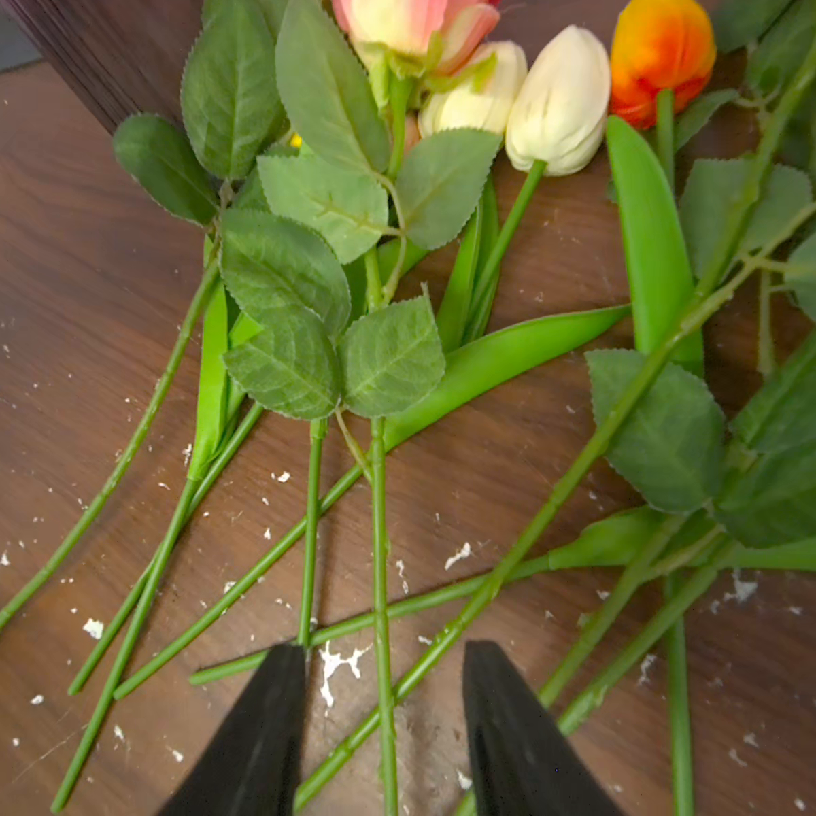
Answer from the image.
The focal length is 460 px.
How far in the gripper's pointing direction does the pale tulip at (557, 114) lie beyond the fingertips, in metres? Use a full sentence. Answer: The forward distance from the fingertips along the approach axis to the pale tulip at (557, 114) is 0.129 m.
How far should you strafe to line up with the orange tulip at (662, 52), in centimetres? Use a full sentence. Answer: With respect to the gripper tips, the lateral displacement of the orange tulip at (662, 52) is 9.9 cm right.
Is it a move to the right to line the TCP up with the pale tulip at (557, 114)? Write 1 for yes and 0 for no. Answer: 1
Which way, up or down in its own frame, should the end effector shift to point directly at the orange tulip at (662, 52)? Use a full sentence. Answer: In gripper coordinates, pointing straight at the orange tulip at (662, 52) requires the gripper to move up.
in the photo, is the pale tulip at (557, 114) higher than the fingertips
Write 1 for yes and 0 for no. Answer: 1.
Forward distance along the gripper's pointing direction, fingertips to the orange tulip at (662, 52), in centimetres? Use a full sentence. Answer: The approach-axis offset between the TCP and the orange tulip at (662, 52) is 12.4 cm.
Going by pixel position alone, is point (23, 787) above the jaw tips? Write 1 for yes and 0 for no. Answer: 0.
